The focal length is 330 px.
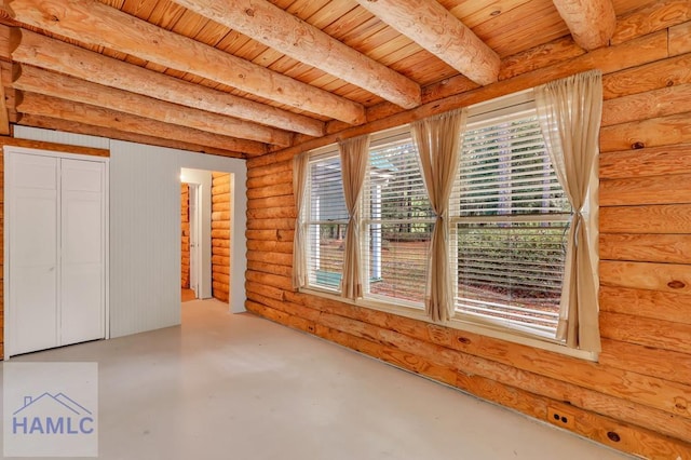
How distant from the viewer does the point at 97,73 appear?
2.50 meters

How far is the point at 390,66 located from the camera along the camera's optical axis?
272cm

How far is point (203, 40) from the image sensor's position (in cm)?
234

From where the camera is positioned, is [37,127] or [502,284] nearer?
[502,284]

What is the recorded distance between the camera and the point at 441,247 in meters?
2.79

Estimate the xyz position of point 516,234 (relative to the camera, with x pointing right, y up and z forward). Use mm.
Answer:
(1283, -36, 2467)

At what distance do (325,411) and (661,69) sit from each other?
3.09m

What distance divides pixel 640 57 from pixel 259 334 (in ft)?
14.3

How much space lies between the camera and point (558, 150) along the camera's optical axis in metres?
2.21

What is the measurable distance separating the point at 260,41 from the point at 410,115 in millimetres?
1582

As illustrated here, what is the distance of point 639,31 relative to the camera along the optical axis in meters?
1.97

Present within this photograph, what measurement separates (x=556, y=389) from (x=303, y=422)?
177 cm

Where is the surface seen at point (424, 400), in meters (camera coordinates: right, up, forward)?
(0.63, -1.36, 2.62)

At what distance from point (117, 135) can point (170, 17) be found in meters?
2.75

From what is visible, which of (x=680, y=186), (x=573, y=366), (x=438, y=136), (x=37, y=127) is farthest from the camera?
(x=37, y=127)

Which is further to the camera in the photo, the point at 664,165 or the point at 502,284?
the point at 502,284

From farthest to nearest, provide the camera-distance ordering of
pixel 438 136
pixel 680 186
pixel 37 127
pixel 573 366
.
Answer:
1. pixel 37 127
2. pixel 438 136
3. pixel 573 366
4. pixel 680 186

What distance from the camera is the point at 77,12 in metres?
1.86

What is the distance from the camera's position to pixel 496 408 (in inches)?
98.3

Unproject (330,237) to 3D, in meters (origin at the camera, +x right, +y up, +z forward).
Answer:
(-0.18, -0.09, 4.06)

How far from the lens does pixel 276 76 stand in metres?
2.82

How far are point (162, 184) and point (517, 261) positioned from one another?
4.43m
